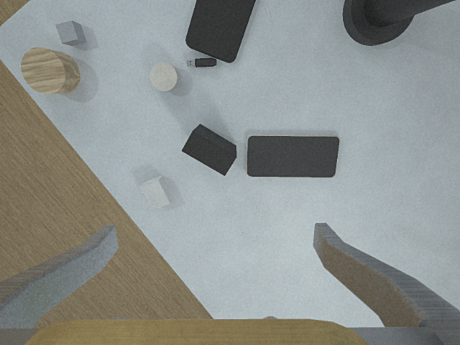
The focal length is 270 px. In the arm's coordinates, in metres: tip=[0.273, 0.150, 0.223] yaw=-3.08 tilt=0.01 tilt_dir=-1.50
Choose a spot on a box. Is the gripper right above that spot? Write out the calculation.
Box: at (210, 149)
Going straight down, the gripper lands at: (228, 133)
Error right in the image ≈ -0.022 m
Error up in the image ≈ -0.009 m
Image right, in the arm's axes = (cos(yaw), sin(yaw)) = (cos(-3.08), sin(-3.08)) = (-0.998, -0.062)
Image up, in the arm's axes = (-sin(yaw), cos(yaw)) = (0.062, -0.998)
Move = error right × image right + error up × image up = -0.022 × (-0.998, -0.062) + (-0.009) × (0.062, -0.998) = (0.021, 0.010) m
New position = tip + move = (0.273, 0.150) + (0.021, 0.010) = (0.294, 0.160) m
Length of the move = √(0.021² + 0.010²) = 0.023 m
Lined up (within 0.02 m)? 0.023 ≥ 0.02, so no
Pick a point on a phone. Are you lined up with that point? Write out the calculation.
Phone: at (292, 155)
Going straight down, the gripper lands at: (228, 133)
Error right in the image ≈ 0.099 m
Error up in the image ≈ -0.035 m
Image right, in the arm's axes = (cos(yaw), sin(yaw)) = (cos(-3.08), sin(-3.08)) = (-0.998, -0.062)
Image up, in the arm's axes = (-sin(yaw), cos(yaw)) = (0.062, -0.998)
Move = error right × image right + error up × image up = 0.099 × (-0.998, -0.062) + (-0.035) × (0.062, -0.998) = (-0.101, 0.029) m
New position = tip + move = (0.273, 0.150) + (-0.101, 0.029) = (0.172, 0.179) m
Length of the move = √((-0.101)² + 0.029²) = 0.105 m
Lined up (within 0.02 m)? 0.105 ≥ 0.02, so no
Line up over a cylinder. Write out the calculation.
Cylinder: at (164, 77)
Going straight down, the gripper lands at: (228, 133)
Error right in the image ≈ -0.086 m
Error up in the image ≈ 0.082 m
Image right, in the arm's axes = (cos(yaw), sin(yaw)) = (cos(-3.08), sin(-3.08)) = (-0.998, -0.062)
Image up, in the arm's axes = (-sin(yaw), cos(yaw)) = (0.062, -0.998)
Move = error right × image right + error up × image up = -0.086 × (-0.998, -0.062) + 0.082 × (0.062, -0.998) = (0.091, -0.077) m
New position = tip + move = (0.273, 0.150) + (0.091, -0.077) = (0.364, 0.073) m
Length of the move = √(0.091² + (-0.077)²) = 0.119 m
Lined up before moving (within 0.02 m)? 0.119 ≥ 0.02, so no
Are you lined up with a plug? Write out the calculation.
Plug: at (202, 62)
Going straight down, the gripper lands at: (228, 133)
Error right in the image ≈ -0.035 m
Error up in the image ≈ 0.101 m
Image right, in the arm's axes = (cos(yaw), sin(yaw)) = (cos(-3.08), sin(-3.08)) = (-0.998, -0.062)
Image up, in the arm's axes = (-sin(yaw), cos(yaw)) = (0.062, -0.998)
Move = error right × image right + error up × image up = -0.035 × (-0.998, -0.062) + 0.101 × (0.062, -0.998) = (0.041, -0.099) m
New position = tip + move = (0.273, 0.150) + (0.041, -0.099) = (0.314, 0.051) m
Length of the move = √(0.041² + (-0.099)²) = 0.107 m
Lined up (within 0.02 m)? 0.107 ≥ 0.02, so no
